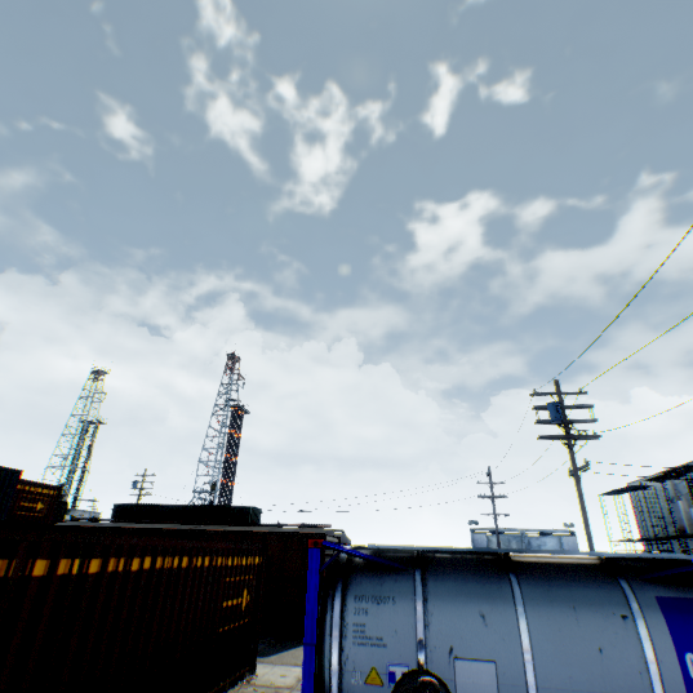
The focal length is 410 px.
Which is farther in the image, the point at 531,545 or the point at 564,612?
the point at 531,545

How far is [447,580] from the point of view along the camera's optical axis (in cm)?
675

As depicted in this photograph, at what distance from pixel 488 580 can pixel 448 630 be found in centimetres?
102

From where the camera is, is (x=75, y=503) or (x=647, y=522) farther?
(x=75, y=503)

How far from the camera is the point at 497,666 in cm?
596

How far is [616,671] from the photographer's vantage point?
575 centimetres

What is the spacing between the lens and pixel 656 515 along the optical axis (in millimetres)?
36594

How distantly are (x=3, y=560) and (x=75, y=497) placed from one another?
294 feet

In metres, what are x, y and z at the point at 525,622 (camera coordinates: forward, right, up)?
(6.18, 2.69, -4.18)

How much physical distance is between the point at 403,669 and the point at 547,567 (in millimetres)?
2846

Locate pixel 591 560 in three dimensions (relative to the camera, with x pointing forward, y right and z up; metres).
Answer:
(6.97, 4.12, -3.64)

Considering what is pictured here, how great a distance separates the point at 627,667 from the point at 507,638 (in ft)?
5.17

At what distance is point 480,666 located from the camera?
19.6 ft

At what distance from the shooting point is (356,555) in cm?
703

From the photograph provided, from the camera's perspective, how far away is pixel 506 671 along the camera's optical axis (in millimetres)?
5920

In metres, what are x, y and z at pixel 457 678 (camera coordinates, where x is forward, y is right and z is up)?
(5.97, 1.62, -4.88)

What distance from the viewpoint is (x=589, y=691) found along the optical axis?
5.71 m

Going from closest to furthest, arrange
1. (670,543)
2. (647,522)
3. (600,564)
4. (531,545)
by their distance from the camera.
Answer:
(600,564) < (670,543) < (647,522) < (531,545)

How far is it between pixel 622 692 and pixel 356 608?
3786 millimetres

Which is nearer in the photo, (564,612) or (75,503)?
(564,612)

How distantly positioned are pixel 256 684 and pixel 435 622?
583 centimetres

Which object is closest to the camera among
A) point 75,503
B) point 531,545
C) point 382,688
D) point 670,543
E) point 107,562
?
point 107,562

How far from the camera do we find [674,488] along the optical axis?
96.4ft
